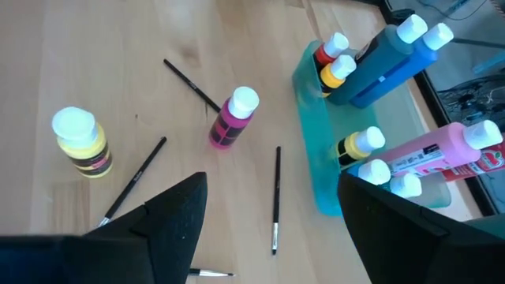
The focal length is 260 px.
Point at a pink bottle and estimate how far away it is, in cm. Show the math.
Pixel: (447, 147)
Edge pixels: (433, 131), (444, 169)
Apparent span = sqrt((444 - 433)^2 + (169 - 131)^2) = 40 px
Real span: about 4.8 cm
Distance from the camera = focal length * real span / apparent span = 260 * 4.8 / 40 = 31.2 cm
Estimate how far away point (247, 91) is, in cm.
25.7
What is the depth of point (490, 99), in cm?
154.4
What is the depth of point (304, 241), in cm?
32.3
